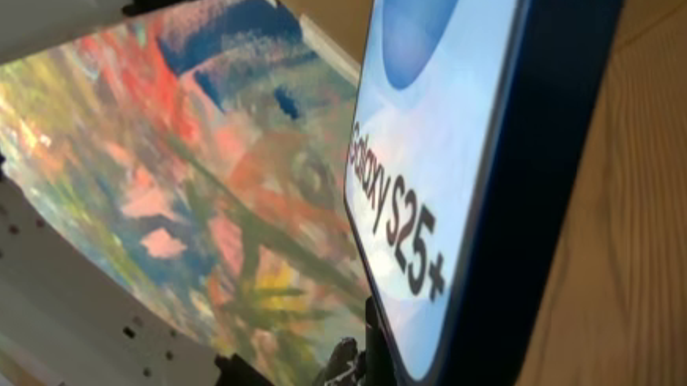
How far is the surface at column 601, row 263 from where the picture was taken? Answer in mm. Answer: 382 millimetres
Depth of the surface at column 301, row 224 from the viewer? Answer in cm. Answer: 109.9 centimetres
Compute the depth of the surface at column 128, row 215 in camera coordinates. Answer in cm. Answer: 132.2 centimetres
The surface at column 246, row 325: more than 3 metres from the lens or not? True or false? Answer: False
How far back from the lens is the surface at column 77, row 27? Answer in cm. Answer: 20.3 centimetres
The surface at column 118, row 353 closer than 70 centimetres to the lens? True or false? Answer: True
